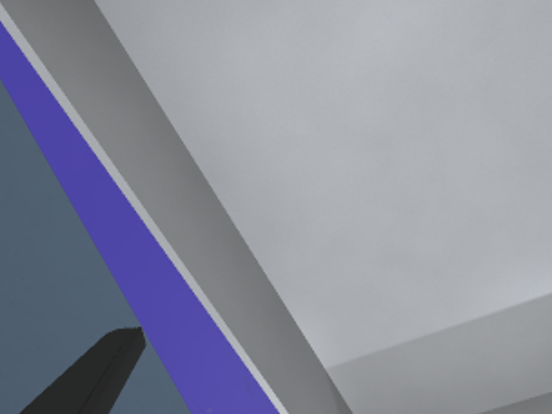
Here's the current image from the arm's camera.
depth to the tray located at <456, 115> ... 0.131 m
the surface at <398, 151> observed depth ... 0.140 m
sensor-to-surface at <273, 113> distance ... 0.141 m
